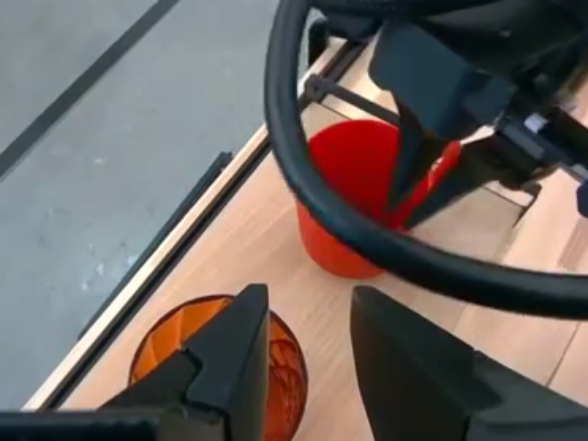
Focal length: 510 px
Up or down, in the image from the gripper's camera, to point the fingers at the orange ribbed cup at (x=285, y=395)? Answer: down
How much approach distance remains between the fingertips and the orange ribbed cup at (x=285, y=395)? Answer: 0.119 m
